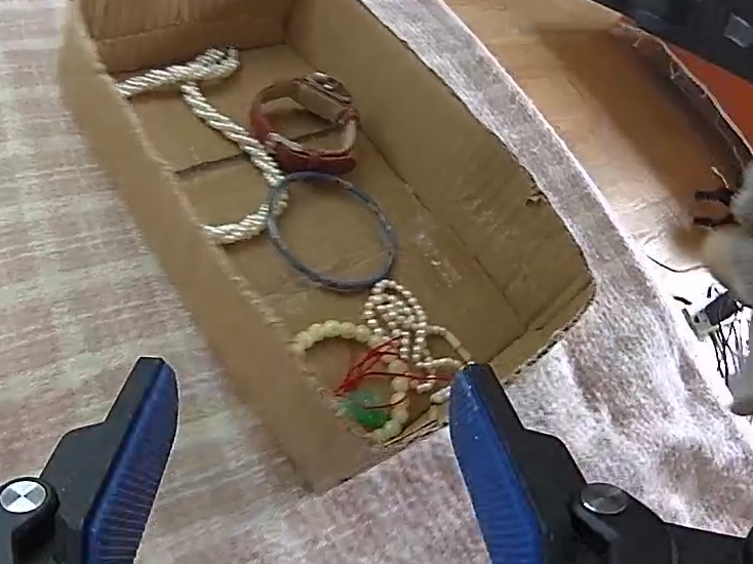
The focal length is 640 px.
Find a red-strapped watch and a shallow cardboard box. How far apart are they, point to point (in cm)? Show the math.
Red-strapped watch: at (320, 96), depth ≈ 35.2 cm
Shallow cardboard box: at (491, 264), depth ≈ 34.0 cm
Offset in the image plane ≈ 13.3 cm
Depth offset = 35.2 - 34.0 = 1.2 cm
Distance = √(offset in the image plane² + depth offset²) = √(13.3² + 1.2²) = 13.4 cm
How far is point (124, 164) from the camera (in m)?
0.27
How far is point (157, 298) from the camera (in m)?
0.27
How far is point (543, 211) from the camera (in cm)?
31.3
